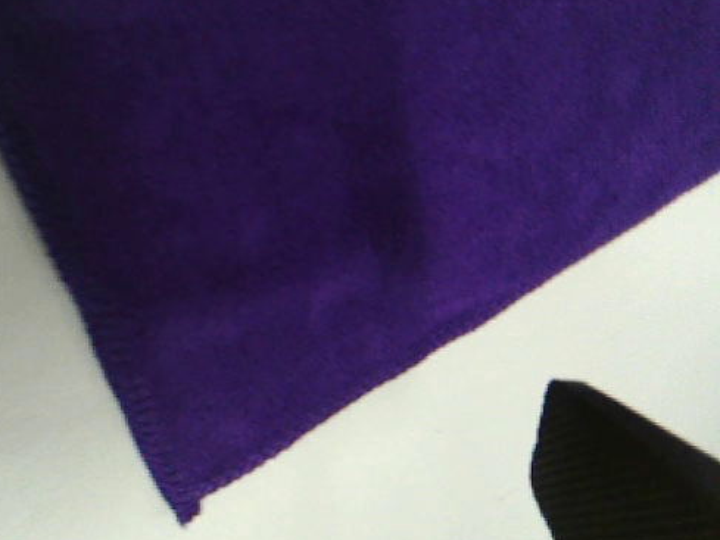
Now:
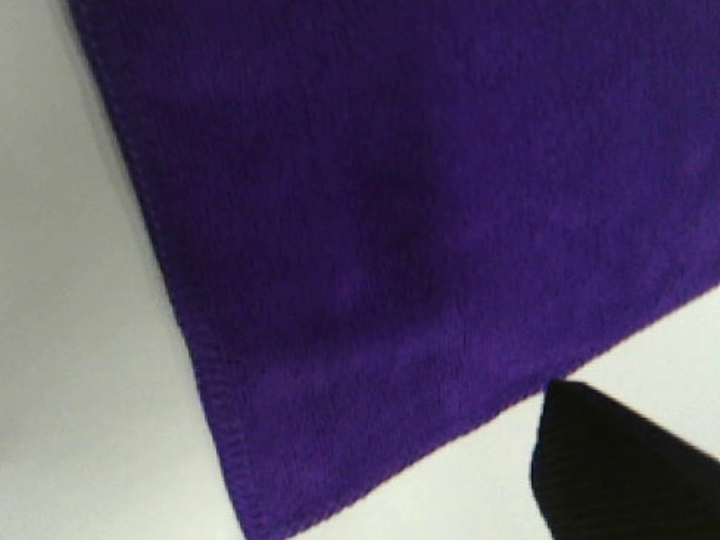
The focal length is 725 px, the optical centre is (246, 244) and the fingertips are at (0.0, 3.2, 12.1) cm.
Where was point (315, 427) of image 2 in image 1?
[229, 379]
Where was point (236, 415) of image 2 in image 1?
[137, 371]
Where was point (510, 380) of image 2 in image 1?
[437, 321]
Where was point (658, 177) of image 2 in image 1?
[583, 102]
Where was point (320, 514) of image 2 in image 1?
[241, 467]
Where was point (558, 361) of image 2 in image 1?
[488, 299]
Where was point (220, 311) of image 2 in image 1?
[106, 261]
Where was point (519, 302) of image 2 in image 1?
[440, 240]
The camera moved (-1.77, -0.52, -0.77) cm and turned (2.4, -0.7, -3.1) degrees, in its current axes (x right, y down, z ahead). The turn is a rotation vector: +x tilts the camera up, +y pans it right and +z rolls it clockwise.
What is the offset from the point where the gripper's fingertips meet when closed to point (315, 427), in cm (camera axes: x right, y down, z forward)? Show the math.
In image 1: (229, 379)
Lens distortion: small
Without the rotation = (229, 379) rotated by (-2.4, 0.7, 3.1) degrees = (230, 410)
Shift in x = 230 − 315 = -85 px
Pixels from centre = 230 − 246 = -16 px
Depth = (focal length × move right − pixels from centre × move ahead) ÷ shift = (725 × (-1.77) − (-16) × (-0.77)) ÷ (-85) = (-1283.25 − 12.32) ÷ (-85) = -1295.57 ÷ (-85) = 15.2 cm
Right of the camera = (x − centre x) × depth ÷ focal length = (315 − 246) × 15.2 ÷ 725 = 1.4 cm
Down from the camera = (y − centre y) × depth ÷ focal length = (427 − 244) × 15.2 ÷ 725 = 3.8 cm
From the fingertips = (right, down, depth) − fingertips = (1.4, 3.8, 15.2) − (0.0, 3.2, 12.1) = (1.4, 0.6, 3.1) cm
Between the fingers? no
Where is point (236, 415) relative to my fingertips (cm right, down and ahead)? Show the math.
In image 1: (137, 371)
Lens distortion: small
Without the rotation = (137, 371) rotated by (-2.4, 0.7, 3.1) degrees = (138, 396)
Shift in x = 138 − 236 = -98 px
Pixels from centre = 138 − 246 = -108 px
Depth = (focal length × move right − pixels from centre × move ahead) ÷ shift = (725 × (-1.77) − (-108) × (-0.77)) ÷ (-98) = (-1283.25 − 83.16) ÷ (-98) = -1366.41 ÷ (-98) = 13.9 cm
Right of the camera = (x − centre x) × depth ÷ focal length = (236 − 246) × 13.9 ÷ 725 = -0.2 cm
Down from the camera = (y − centre y) × depth ÷ focal length = (415 − 244) × 13.9 ÷ 725 = 3.3 cm
From the fingertips = (right, down, depth) − fingertips = (-0.2, 3.3, 13.9) − (0.0, 3.2, 12.1) = (-0.2, 0.1, 1.8) cm
Between the fingers? no
